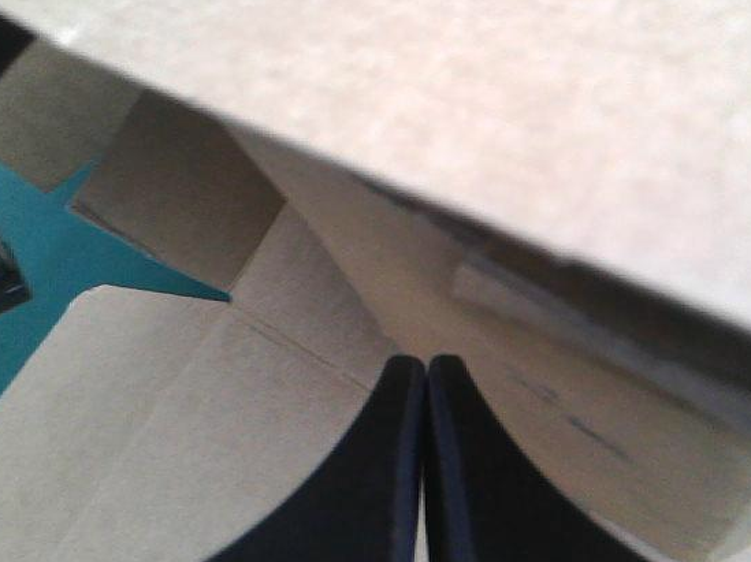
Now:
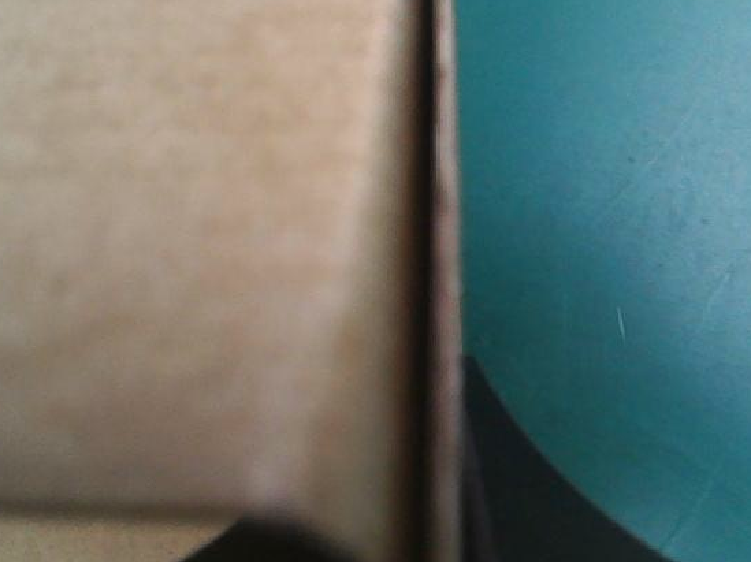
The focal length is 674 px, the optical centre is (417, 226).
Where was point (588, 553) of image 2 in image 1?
on the gripper
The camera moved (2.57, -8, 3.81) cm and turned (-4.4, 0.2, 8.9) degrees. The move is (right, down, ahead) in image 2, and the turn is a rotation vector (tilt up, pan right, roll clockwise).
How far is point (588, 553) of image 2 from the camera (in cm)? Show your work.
Same point in image 1: it moves with the camera, so can't triangulate
Depth by eye ≈ 6.5 cm
